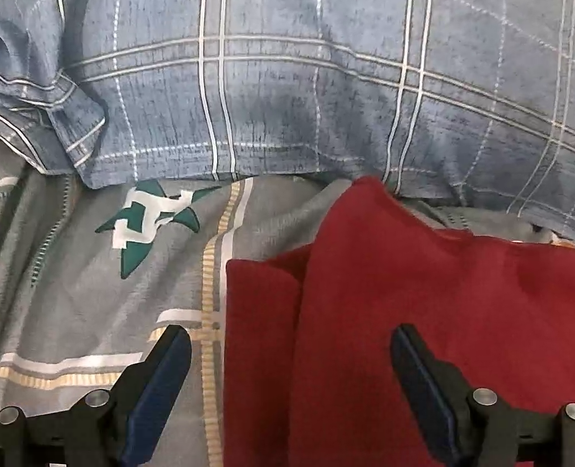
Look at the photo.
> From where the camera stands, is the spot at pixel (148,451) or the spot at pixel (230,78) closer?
the spot at pixel (148,451)
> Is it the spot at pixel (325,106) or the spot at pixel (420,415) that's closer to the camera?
the spot at pixel (420,415)
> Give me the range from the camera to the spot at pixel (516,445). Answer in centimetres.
5.2 cm
